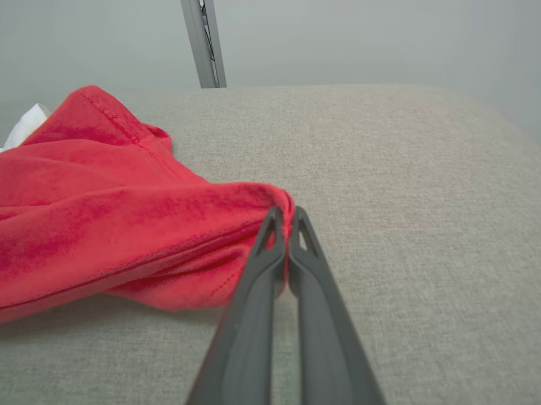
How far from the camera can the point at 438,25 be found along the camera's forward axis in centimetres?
52.1

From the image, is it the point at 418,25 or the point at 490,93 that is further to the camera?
the point at 490,93

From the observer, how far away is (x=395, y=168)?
0.718ft

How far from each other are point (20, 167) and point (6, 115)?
9.15 inches

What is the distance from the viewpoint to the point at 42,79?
0.66 metres

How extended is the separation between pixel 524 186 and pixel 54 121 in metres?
0.36

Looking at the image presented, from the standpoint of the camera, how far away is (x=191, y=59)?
616mm

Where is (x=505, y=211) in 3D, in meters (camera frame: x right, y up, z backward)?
(0.168, -0.006, -0.182)

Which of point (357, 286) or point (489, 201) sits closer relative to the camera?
point (357, 286)

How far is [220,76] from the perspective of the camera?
63.7 centimetres

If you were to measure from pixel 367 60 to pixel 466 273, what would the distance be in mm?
567

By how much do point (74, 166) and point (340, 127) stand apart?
0.22 m

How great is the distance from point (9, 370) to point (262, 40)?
0.62 metres

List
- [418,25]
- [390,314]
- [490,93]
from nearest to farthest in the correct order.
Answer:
[390,314]
[418,25]
[490,93]

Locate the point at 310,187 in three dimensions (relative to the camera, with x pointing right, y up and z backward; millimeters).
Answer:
(30, 11, -207)

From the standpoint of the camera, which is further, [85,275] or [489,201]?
[489,201]

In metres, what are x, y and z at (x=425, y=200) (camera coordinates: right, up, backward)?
(0.113, 0.002, -0.193)

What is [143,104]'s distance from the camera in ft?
1.10

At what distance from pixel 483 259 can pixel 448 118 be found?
18.8cm

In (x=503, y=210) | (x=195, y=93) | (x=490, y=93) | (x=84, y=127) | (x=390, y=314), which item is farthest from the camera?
(x=490, y=93)

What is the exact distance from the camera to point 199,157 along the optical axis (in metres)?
0.24

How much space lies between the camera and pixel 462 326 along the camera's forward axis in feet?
0.43

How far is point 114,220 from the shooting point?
6.11 inches
